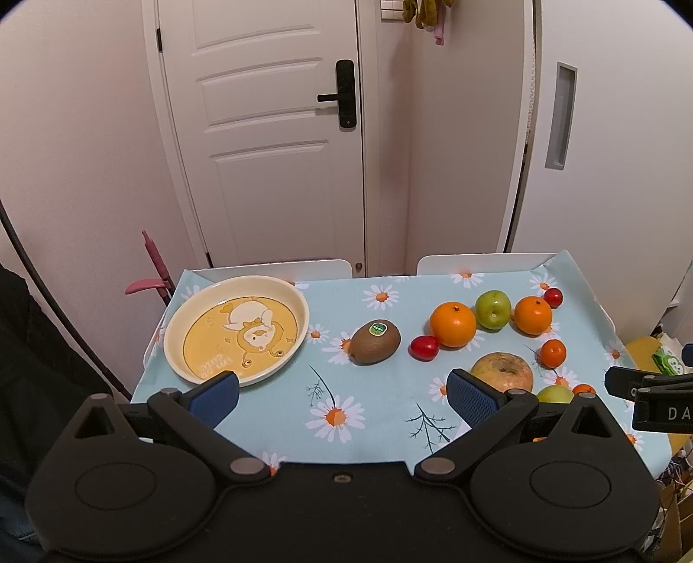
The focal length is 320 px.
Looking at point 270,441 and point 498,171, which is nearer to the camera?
point 270,441

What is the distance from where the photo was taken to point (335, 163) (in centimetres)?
122.8

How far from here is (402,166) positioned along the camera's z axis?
48.77 inches

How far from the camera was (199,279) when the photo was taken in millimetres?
490

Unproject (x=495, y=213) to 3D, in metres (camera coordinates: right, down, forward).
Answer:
(0.296, -0.167, 0.559)

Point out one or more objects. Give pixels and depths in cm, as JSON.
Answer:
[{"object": "light blue daisy cloth", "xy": [346, 415], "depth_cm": 33.7}, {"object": "cream plate", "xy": [236, 331], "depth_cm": 43.4}, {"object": "white door", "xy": [277, 129], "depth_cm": 112.5}, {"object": "kiwi", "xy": [375, 341], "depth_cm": 37.4}]

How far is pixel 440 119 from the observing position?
77.8 centimetres

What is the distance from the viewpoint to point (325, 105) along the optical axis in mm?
1068

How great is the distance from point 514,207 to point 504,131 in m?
0.145

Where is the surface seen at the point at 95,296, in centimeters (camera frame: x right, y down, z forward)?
(-72.7, -1.2, 75.0)

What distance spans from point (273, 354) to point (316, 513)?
362 millimetres

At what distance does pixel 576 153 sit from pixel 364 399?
56.3 centimetres

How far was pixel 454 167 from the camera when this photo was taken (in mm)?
747

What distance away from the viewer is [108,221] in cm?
80.9

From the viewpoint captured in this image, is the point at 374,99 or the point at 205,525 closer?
the point at 205,525

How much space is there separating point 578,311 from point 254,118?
122.5 cm

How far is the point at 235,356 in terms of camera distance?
40.0 centimetres

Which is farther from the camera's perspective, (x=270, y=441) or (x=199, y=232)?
(x=199, y=232)
